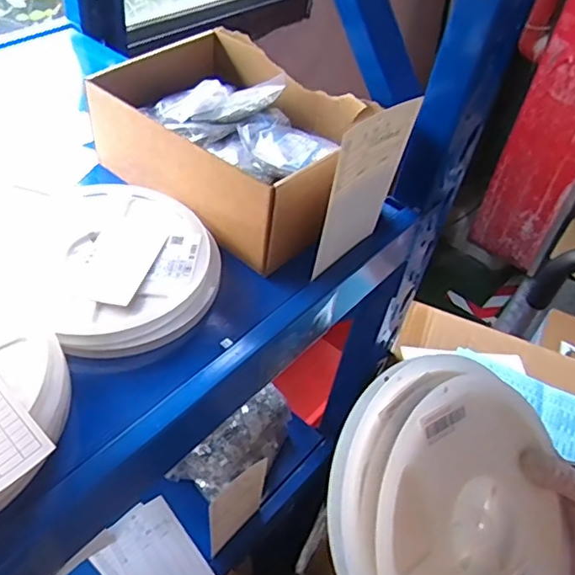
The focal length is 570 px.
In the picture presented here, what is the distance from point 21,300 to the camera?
16.08 inches

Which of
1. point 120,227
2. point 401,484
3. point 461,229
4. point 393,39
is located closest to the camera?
point 401,484

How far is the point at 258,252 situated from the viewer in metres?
0.486

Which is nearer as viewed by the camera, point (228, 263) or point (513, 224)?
point (228, 263)

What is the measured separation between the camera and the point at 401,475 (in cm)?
31.6

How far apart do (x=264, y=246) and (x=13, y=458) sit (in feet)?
0.812

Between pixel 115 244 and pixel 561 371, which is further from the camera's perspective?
pixel 561 371

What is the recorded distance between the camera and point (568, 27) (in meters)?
1.602

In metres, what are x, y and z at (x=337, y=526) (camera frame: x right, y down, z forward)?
(0.026, 0.128, 0.314)

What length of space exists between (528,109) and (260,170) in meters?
1.480

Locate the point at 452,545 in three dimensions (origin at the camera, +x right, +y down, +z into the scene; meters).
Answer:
(0.093, 0.146, 0.336)

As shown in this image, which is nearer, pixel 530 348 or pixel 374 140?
pixel 374 140

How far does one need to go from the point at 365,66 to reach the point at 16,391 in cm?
43.2

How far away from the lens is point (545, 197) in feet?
6.366

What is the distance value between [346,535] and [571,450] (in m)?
0.574

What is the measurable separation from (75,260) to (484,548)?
0.355 metres

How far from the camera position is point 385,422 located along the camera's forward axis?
1.088 feet

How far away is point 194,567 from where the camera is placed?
749 millimetres

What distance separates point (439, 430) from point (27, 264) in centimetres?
32.7

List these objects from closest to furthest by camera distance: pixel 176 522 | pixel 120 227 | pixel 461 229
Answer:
pixel 120 227 < pixel 176 522 < pixel 461 229

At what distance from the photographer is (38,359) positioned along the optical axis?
14.46 inches

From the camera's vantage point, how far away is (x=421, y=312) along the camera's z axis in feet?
3.001

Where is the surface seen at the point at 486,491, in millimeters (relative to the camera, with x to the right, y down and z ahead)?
(122, 126, 366)
